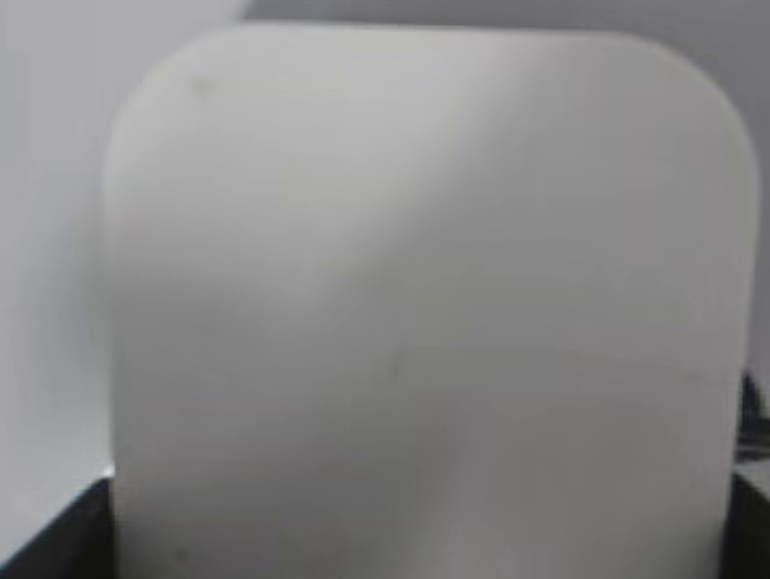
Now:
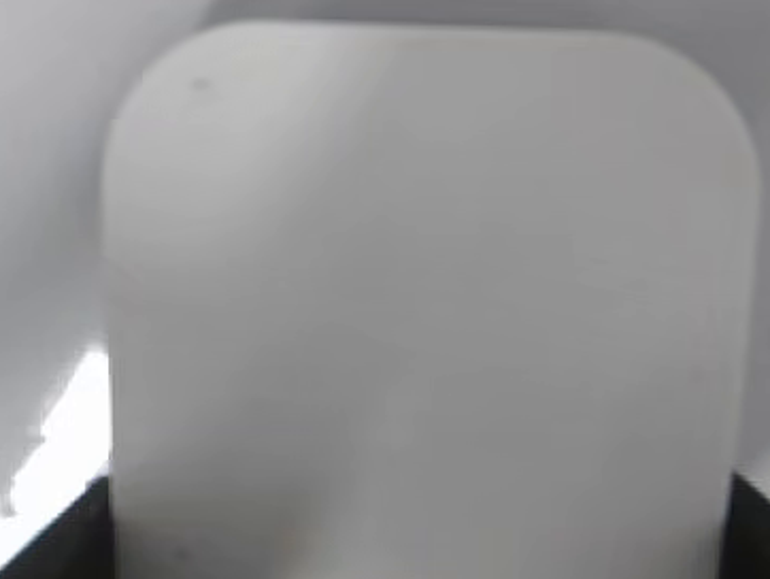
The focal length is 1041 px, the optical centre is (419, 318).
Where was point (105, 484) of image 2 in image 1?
on the gripper
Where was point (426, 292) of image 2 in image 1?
out of view
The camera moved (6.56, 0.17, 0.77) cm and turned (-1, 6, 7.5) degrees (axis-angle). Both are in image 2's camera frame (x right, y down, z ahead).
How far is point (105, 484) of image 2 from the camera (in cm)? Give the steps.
Same point in image 1: it moves with the camera, so can't triangulate
Estimated depth ≈ 11.1 cm
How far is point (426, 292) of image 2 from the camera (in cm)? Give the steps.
Same point in image 1: out of view, so can't triangulate
Estimated depth ≈ 9.3 cm
